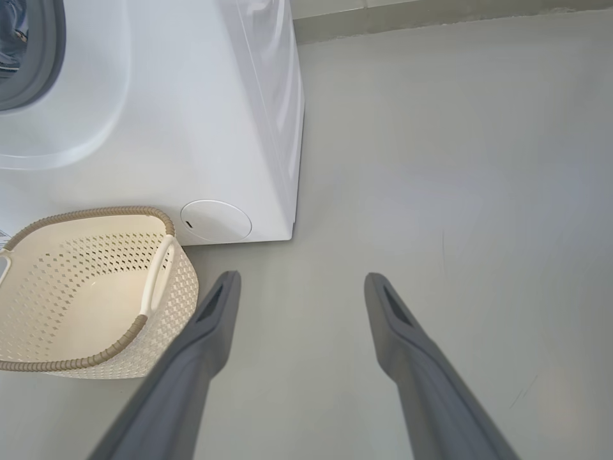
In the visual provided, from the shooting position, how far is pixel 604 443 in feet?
1.01

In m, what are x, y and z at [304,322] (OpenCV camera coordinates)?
(-0.002, 0.125, 0.427)

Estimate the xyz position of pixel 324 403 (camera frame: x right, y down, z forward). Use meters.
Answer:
(0.021, 0.200, 0.366)

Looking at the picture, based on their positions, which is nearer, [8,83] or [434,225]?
[8,83]

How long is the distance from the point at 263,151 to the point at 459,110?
0.49 m

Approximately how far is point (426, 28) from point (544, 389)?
36.71 inches

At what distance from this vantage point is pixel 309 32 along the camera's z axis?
0.93 m

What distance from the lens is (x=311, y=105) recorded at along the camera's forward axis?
0.75 meters

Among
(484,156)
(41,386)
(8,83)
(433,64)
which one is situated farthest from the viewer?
(433,64)

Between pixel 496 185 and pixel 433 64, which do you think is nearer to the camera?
pixel 496 185

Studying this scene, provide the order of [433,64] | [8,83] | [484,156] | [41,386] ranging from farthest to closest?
1. [433,64]
2. [484,156]
3. [41,386]
4. [8,83]

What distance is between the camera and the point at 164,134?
0.34m

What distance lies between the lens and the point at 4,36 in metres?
0.34

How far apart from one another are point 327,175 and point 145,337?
402mm

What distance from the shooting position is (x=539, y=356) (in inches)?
14.37

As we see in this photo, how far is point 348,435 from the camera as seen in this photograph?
1.126ft

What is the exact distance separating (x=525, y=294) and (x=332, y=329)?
24.8 cm

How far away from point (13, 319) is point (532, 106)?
952 millimetres

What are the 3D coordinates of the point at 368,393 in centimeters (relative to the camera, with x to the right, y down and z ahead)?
(7.0, 18.8, 36.6)

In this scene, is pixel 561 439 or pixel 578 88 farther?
pixel 578 88

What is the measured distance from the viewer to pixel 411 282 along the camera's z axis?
1.451ft

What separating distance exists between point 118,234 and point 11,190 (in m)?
0.15

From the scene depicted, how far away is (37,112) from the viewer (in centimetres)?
33.4
